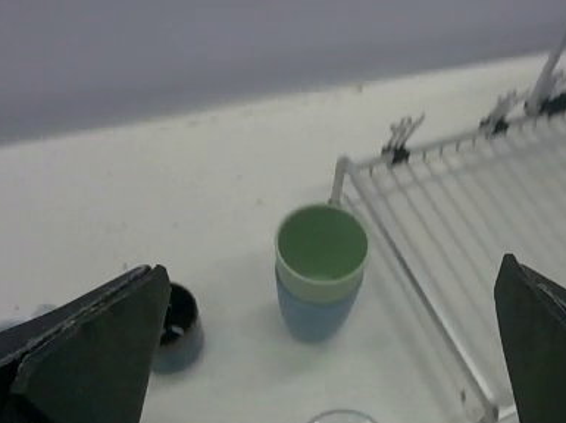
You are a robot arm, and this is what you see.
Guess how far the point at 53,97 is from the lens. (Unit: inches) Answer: Depth: 29.0 inches.
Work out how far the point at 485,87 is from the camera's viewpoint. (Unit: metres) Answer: About 0.809 metres from the camera.
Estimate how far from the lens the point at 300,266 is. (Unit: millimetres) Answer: 541 millimetres, roughly.
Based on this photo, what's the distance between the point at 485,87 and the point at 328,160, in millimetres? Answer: About 281 millimetres apart.
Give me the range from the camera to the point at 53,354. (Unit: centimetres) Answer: The depth is 9.8 centimetres.
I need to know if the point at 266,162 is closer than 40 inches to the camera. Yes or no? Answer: Yes.
